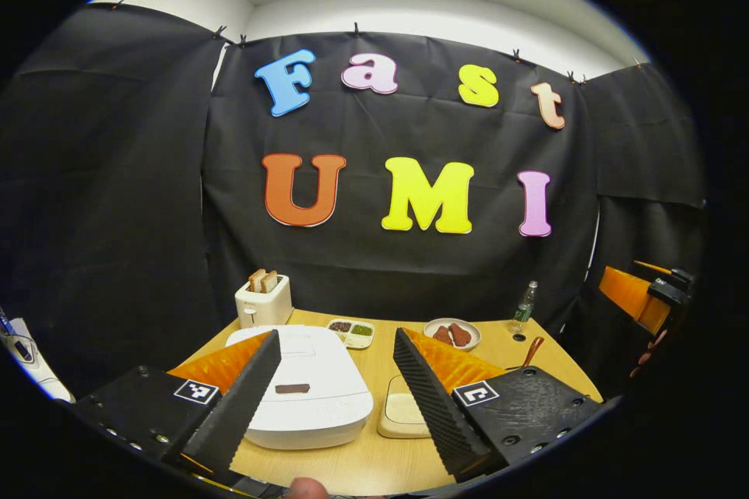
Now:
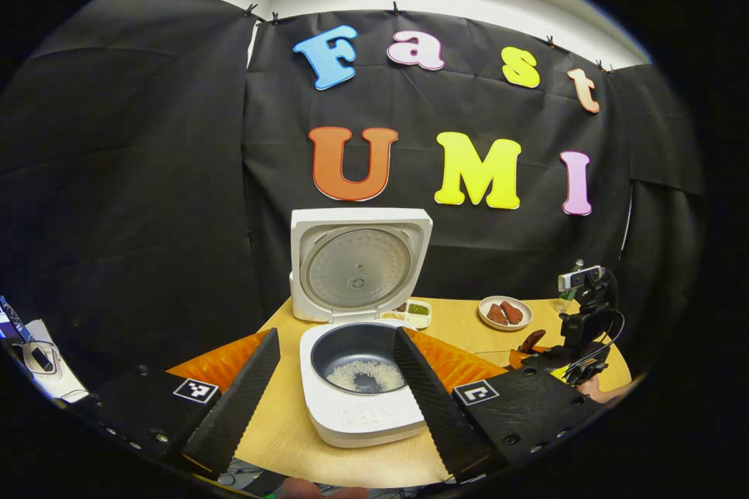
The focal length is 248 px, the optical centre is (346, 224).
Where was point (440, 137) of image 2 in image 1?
[388, 163]
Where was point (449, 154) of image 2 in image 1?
[397, 180]
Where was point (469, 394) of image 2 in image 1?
on the gripper
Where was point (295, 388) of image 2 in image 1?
hidden
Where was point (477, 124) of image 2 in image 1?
[428, 148]
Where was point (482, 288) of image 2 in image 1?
[429, 311]
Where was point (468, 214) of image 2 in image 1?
[416, 239]
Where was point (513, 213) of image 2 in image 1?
[464, 237]
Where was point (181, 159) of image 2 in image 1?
[144, 183]
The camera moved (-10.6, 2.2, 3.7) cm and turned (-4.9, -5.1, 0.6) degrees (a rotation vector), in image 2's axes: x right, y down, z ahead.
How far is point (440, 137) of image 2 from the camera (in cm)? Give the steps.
Same point in image 1: (388, 163)
Lens distortion: too large to triangulate
Depth by eye ≈ 77.7 cm
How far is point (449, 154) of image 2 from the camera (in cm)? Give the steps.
Same point in image 1: (397, 180)
Lens distortion: too large to triangulate
Depth by eye ≈ 78.4 cm
